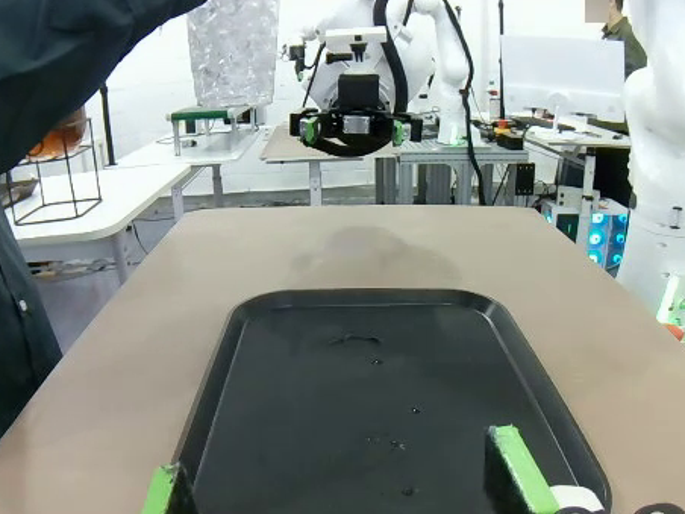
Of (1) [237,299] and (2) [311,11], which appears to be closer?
(1) [237,299]

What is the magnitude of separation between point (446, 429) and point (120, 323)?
0.339 meters

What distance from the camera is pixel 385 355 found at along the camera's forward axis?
458mm

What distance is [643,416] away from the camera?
0.367 m

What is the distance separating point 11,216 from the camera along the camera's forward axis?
0.961m

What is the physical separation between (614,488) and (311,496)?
0.194 metres

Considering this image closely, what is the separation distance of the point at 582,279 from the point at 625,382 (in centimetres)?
22.0

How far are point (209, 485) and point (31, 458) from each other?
0.138 metres

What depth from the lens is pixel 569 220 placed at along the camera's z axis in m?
2.490

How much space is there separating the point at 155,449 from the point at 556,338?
361 mm

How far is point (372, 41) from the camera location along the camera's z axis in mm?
653

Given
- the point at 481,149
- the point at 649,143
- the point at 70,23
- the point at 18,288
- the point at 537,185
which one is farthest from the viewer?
the point at 537,185

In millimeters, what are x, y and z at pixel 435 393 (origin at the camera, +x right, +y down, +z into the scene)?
(72, 103, 405)

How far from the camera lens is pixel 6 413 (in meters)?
0.431

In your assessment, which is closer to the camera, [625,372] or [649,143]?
[625,372]

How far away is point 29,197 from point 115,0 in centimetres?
100.8

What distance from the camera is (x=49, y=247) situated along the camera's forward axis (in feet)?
2.799

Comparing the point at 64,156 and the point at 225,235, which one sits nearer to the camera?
the point at 225,235

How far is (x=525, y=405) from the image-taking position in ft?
1.267

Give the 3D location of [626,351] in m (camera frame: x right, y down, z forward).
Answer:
(0.264, 0.083, 0.457)

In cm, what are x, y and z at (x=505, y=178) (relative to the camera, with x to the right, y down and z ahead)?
(76.6, -37.5, 249.5)

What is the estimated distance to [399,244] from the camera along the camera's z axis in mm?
719

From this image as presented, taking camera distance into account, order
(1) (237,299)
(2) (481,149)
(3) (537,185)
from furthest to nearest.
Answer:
(3) (537,185) → (2) (481,149) → (1) (237,299)
